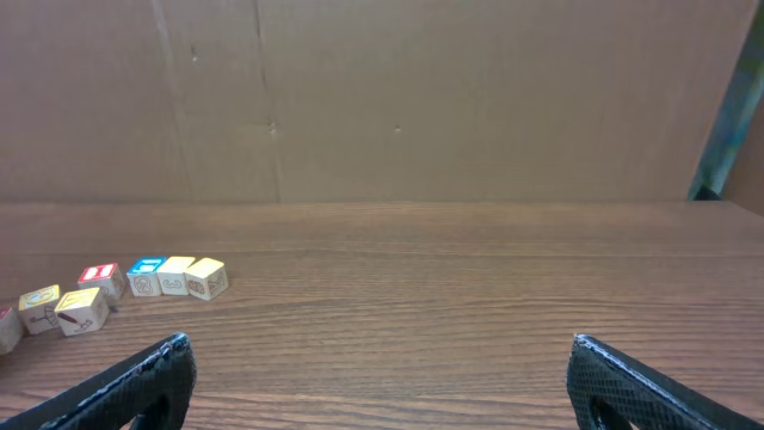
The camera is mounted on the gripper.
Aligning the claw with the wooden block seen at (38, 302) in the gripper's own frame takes 31.9 cm left and 15.4 cm down.
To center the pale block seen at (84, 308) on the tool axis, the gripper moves 27.5 cm left and 15.7 cm down.
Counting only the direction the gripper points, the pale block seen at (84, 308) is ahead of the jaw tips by 21.3 cm.
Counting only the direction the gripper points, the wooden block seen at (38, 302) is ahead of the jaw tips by 21.7 cm.
